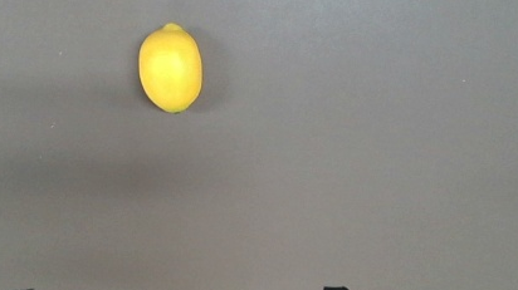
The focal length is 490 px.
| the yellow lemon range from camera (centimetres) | 48 |
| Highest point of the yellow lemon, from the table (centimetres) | 6 |
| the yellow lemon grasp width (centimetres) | 6 |
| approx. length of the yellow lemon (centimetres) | 9 |
